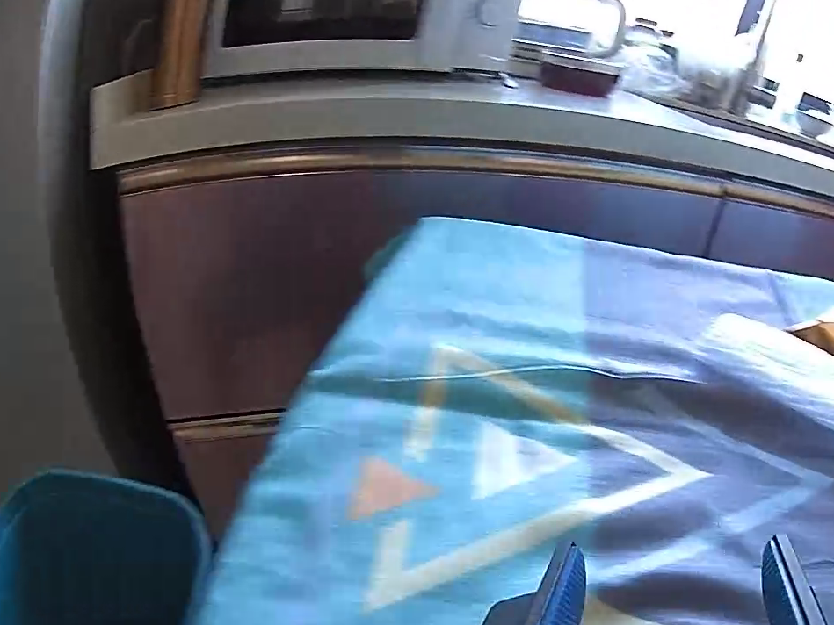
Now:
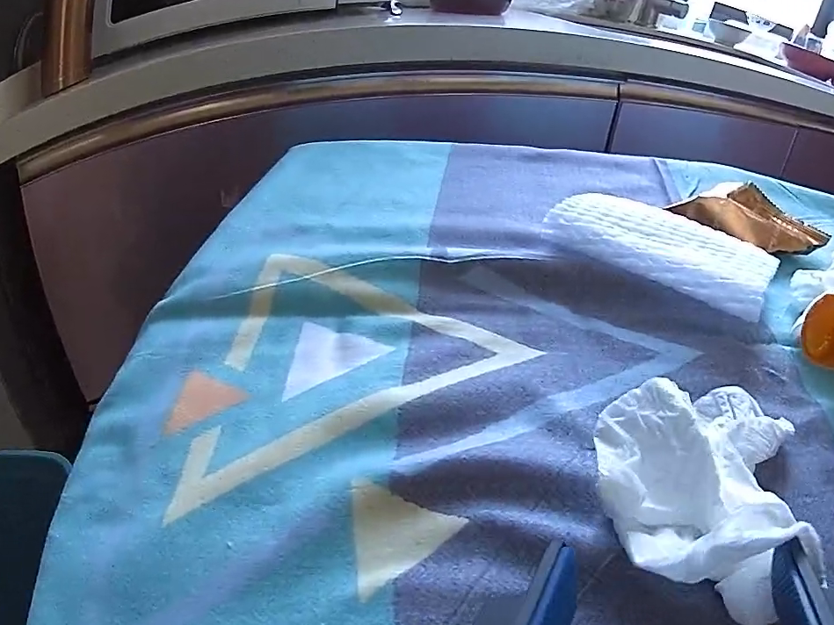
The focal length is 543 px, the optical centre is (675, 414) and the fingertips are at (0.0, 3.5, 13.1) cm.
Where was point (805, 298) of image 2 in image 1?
out of view
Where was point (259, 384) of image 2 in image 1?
[445, 480]
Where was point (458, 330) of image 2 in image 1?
[630, 446]
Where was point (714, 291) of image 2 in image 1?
out of view
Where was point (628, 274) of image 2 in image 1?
[775, 403]
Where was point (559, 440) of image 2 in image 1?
[734, 558]
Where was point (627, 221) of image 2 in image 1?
[770, 350]
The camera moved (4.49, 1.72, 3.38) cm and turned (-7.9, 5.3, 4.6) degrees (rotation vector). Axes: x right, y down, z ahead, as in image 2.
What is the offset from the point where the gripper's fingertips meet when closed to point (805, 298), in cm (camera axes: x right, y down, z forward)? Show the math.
Same point in image 1: out of view, so can't triangulate
Depth ≈ 29.6 cm
Right of the camera ≈ 7.4 cm
Down from the camera ≈ -6.5 cm
From the fingertips = (right, down, depth) − fingertips = (7.4, -6.5, 29.6) − (0.0, 3.5, 13.1) = (7.4, -10.0, 16.5) cm
Would closing now pinch that exact spot? no
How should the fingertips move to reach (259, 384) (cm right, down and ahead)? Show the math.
Same point in image 1: (445, 480)
Lens distortion: too large to triangulate
Depth ≈ 15.1 cm
Right of the camera ≈ -14.8 cm
Down from the camera ≈ -1.0 cm
From the fingertips = (right, down, depth) − fingertips = (-14.8, -1.0, 15.1) − (0.0, 3.5, 13.1) = (-14.8, -4.5, 2.0) cm
Would closing now pinch that exact spot? no
